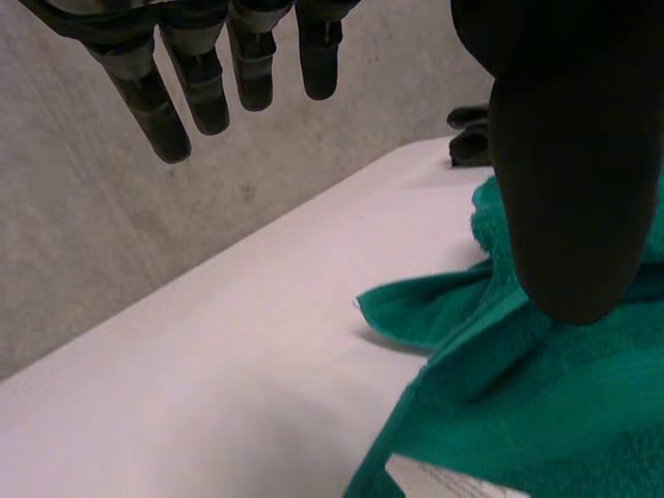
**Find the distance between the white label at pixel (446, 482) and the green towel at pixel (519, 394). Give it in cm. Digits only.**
6.4

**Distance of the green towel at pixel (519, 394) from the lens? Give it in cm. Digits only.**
22.3

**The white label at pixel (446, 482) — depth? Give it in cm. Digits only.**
19.6

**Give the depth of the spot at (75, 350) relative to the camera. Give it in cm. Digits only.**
53.6

